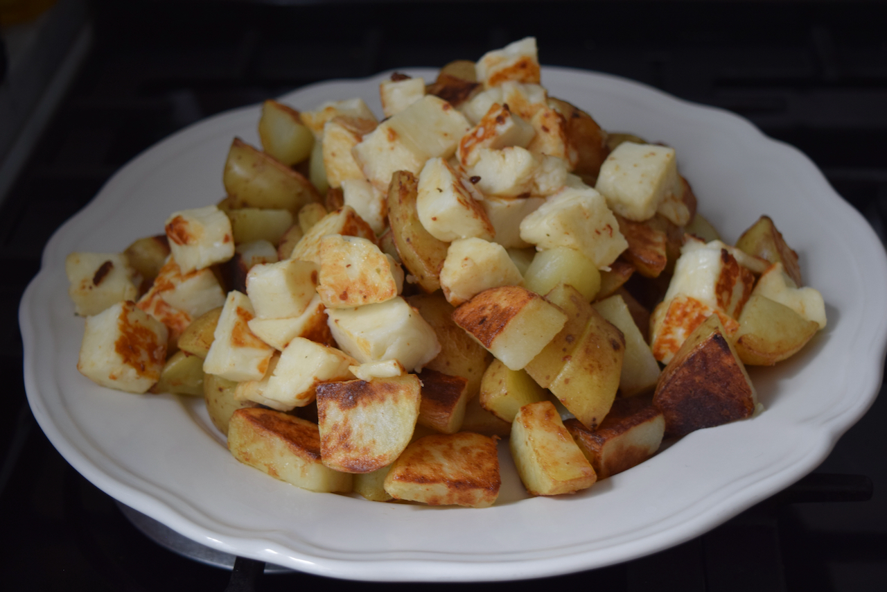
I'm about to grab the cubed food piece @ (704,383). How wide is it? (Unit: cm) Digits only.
2.7
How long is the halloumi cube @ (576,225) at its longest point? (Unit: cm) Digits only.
3.0
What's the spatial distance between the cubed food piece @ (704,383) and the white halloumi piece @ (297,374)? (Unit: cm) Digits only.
11.2
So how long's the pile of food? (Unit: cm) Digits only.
21.7
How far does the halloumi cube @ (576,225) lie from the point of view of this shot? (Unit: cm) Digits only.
34.8
